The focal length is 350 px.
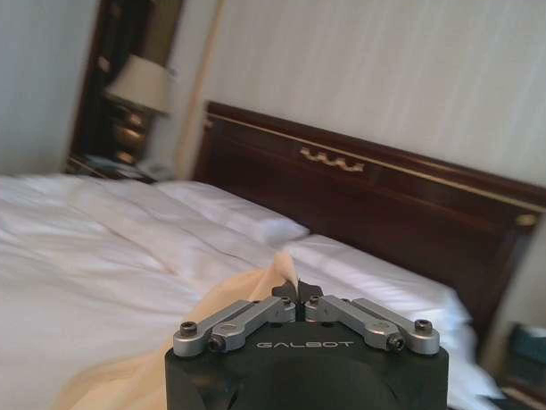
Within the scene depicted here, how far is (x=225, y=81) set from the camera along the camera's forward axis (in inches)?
92.37

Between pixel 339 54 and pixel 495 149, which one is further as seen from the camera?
pixel 339 54

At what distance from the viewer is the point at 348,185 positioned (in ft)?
5.966

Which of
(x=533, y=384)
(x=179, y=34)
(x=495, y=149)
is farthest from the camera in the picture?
(x=179, y=34)

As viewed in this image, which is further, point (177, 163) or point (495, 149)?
point (177, 163)

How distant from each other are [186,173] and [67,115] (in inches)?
65.67

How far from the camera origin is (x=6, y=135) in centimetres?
297.9

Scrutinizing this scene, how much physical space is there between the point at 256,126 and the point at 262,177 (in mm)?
311

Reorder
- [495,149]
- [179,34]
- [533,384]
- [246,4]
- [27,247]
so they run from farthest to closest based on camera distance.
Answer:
[179,34]
[246,4]
[495,149]
[533,384]
[27,247]

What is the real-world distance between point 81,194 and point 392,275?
4.168 ft

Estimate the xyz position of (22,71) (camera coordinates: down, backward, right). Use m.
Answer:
(-1.110, -2.924, -2.074)

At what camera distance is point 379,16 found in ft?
5.966

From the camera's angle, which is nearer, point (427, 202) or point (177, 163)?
point (427, 202)

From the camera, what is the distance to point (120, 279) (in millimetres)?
841

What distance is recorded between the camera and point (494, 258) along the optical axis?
1474 millimetres

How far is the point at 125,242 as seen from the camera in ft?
3.497

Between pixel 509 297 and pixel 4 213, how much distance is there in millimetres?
1886

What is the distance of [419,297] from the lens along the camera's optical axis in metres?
1.262

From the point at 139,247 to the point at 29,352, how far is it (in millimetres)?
521

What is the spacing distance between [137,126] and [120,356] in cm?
215.9

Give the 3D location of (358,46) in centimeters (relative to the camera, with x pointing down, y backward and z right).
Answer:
(-84.0, -187.2, 45.4)

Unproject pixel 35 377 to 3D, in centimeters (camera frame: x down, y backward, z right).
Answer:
(25.1, -50.6, -34.6)

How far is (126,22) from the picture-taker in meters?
3.288
